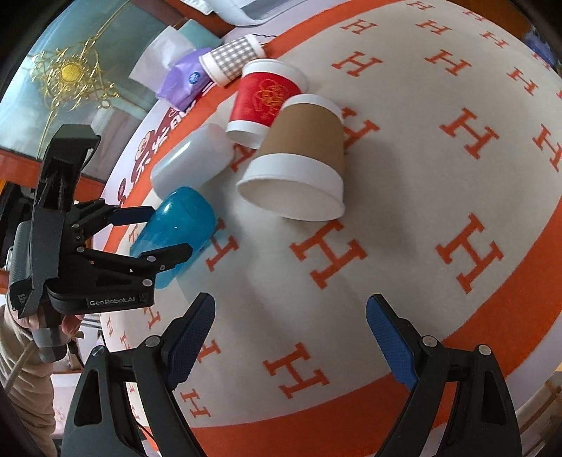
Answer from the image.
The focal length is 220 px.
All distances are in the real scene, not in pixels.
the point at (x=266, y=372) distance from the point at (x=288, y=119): 217 mm
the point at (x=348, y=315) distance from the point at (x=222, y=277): 132 mm
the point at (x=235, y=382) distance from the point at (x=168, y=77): 516 mm
